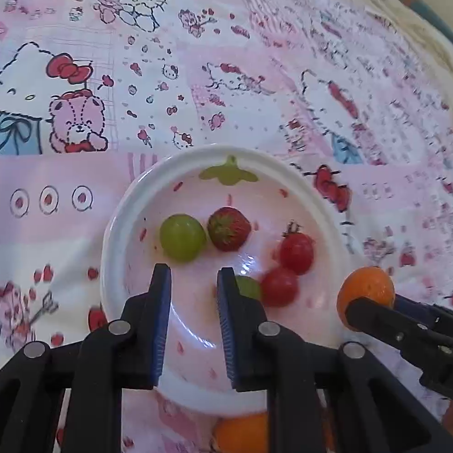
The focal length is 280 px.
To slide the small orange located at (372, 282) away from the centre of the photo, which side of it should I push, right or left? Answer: left
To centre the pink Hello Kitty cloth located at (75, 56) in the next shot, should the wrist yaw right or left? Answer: left
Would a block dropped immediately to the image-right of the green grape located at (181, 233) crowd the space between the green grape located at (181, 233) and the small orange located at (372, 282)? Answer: yes
